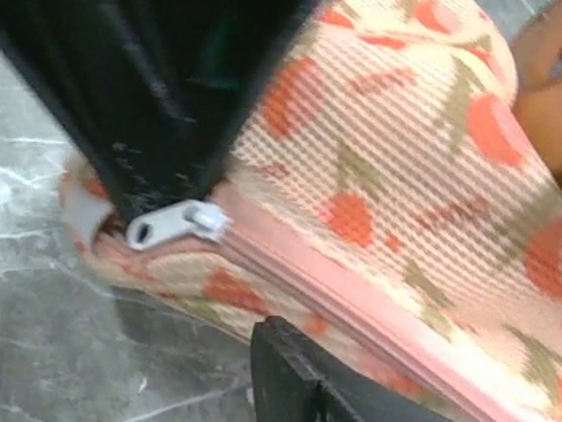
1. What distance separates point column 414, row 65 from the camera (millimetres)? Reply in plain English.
253mm or so.
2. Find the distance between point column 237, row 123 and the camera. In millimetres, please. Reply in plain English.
Around 145mm.
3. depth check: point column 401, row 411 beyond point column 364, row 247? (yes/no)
no
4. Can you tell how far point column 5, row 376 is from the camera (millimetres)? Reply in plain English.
242mm from the camera.
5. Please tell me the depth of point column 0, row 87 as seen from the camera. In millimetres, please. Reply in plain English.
I'd say 282mm.
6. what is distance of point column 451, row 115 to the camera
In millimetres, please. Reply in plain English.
About 242mm.
